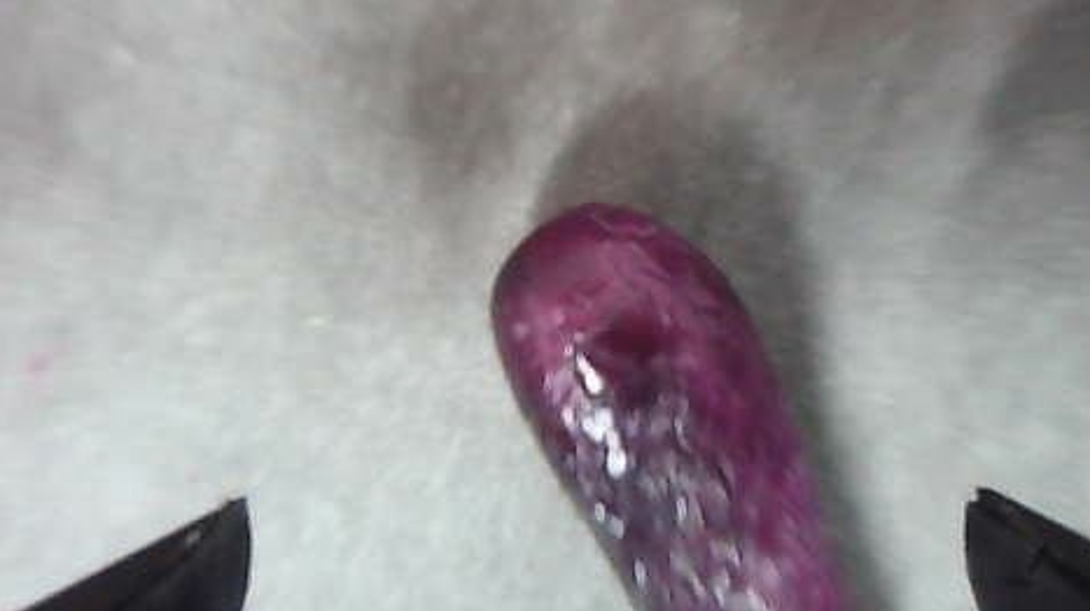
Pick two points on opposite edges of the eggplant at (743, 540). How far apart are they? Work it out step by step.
Real span ≈ 3.4 cm
Opposite edges: (631, 597), (817, 504)
Span in the image = √((817 − 631)² + (597 − 504)²) = 208 px
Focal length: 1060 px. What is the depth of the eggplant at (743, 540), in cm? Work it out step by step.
Distance from the camera = focal length × real span ÷ span in the image = 1060 × 3.4 ÷ 208 = 17.3 cm
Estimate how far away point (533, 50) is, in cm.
18.0
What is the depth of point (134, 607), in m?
0.102
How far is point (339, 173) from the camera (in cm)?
18.0
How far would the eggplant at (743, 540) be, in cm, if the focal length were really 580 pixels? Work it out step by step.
Distance from the camera = focal length × real span ÷ span in the image = 580 × 3.4 ÷ 208 = 9.5 cm
